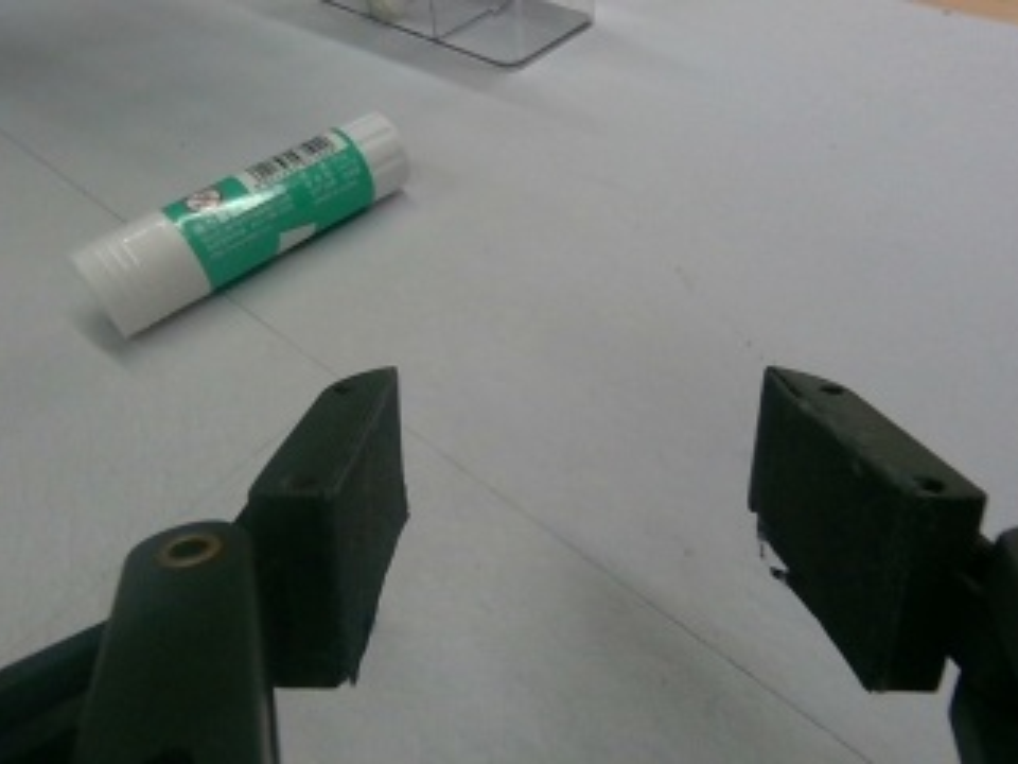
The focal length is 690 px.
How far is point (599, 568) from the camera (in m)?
0.14
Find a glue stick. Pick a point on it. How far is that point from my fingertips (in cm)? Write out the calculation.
Where the fingertips would meet: at (571, 433), depth ≈ 11.2 cm
Glue stick: at (221, 230), depth ≈ 18.5 cm
Forward = object depth − fingertip depth = 18.5 − 11.2 = 7.3 cm
Right of the fingertips ≈ -8.8 cm
Down from the fingertips ≈ -4.9 cm
Total distance = √(forward² + right² + down²) = √(7.3² + (-8.8)² + (-4.9)²) = 12.4 cm
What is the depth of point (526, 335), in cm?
18.3
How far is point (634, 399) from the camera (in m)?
0.17
